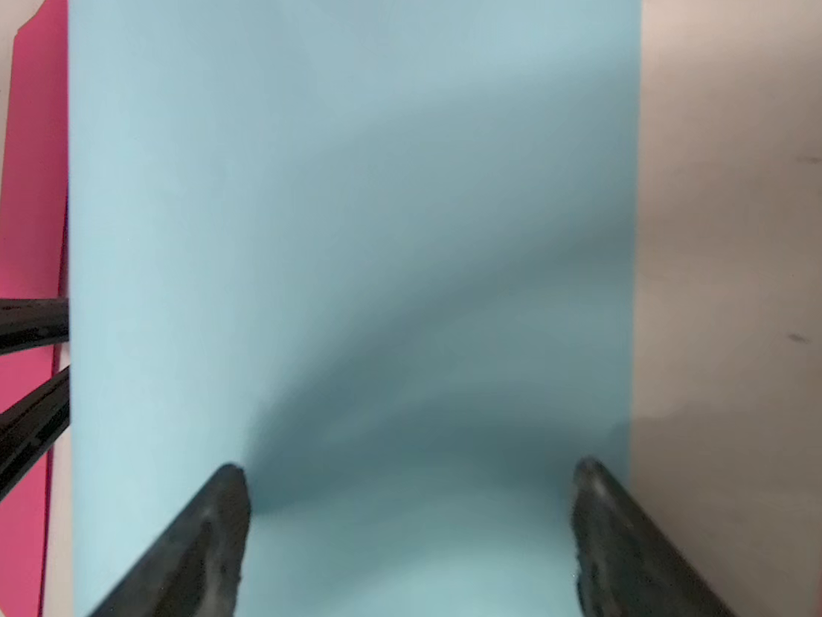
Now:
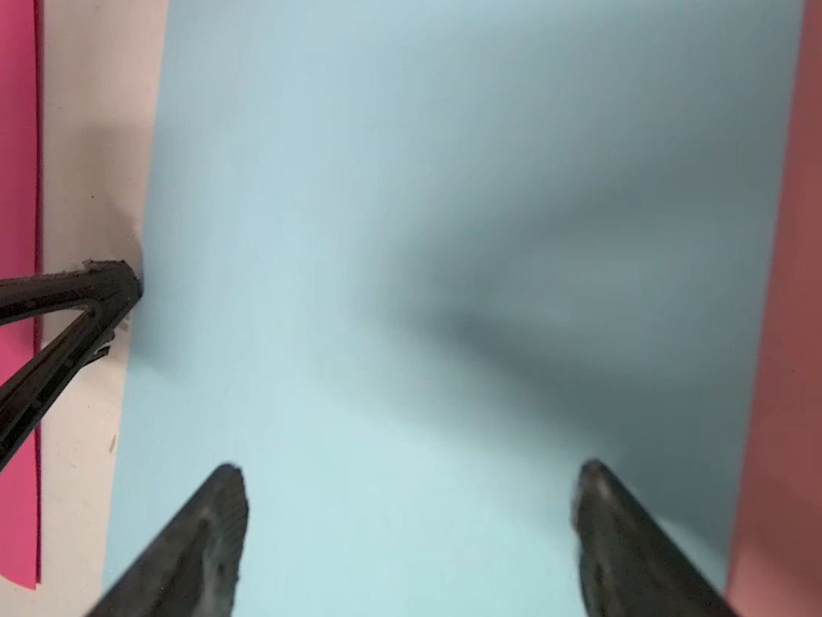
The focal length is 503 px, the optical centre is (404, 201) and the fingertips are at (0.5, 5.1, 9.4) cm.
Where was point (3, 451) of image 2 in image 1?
out of view
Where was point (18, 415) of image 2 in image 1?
[15, 453]
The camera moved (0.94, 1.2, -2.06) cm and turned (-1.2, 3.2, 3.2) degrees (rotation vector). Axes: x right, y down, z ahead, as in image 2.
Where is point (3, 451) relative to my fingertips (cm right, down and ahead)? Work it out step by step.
Match in image 1: out of view, so can't triangulate
Depth by eye ≈ 16.4 cm
Right of the camera ≈ -13.1 cm
Down from the camera ≈ 7.6 cm
Offset = (right, down, depth) − fingertips = (-13.1, 7.6, 16.4) − (0.5, 5.1, 9.4) = (-13.6, 2.5, 7.0) cm
Would the fingertips close on that exact spot? no
